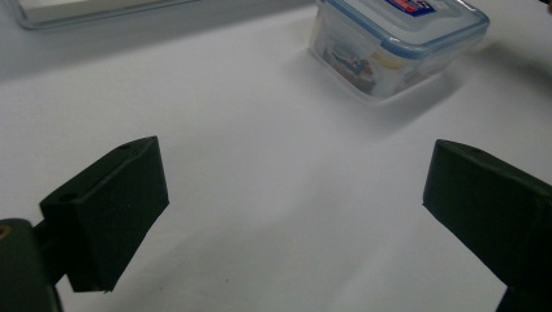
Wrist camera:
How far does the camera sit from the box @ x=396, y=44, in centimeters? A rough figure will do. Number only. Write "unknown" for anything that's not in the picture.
17

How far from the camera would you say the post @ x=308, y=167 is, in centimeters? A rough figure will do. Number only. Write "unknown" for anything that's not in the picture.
unknown

